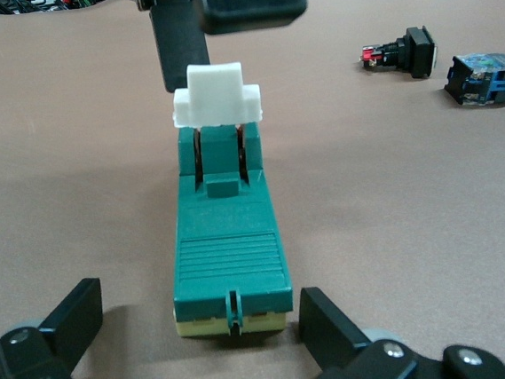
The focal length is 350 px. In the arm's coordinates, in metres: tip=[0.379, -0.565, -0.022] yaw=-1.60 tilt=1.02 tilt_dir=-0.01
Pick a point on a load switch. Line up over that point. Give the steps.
Load switch: pixel (228, 228)
Going straight down, the gripper lands at: (204, 299)
Offset right in the picture ≈ 0.013 m
Offset up in the picture ≈ 0.006 m
Picture right, in the arm's axes = (cos(yaw), sin(yaw)) = (cos(-1.60), sin(-1.60)) = (-0.029, -1.000)
Picture up, in the arm's axes = (-sin(yaw), cos(yaw)) = (1.000, -0.029)
Move = offset right × picture right + offset up × picture up = 0.013 × (-0.029, -1.000) + 0.006 × (1.000, -0.029) = (0.006, -0.013) m
New position = tip + move = (0.379, -0.565) + (0.006, -0.013) = (0.385, -0.578) m
Distance to move = √(0.006² + (-0.013)²) = 0.014 m
Lined up before the move (within 0.02 m)? 0.014 < 0.02, so yes
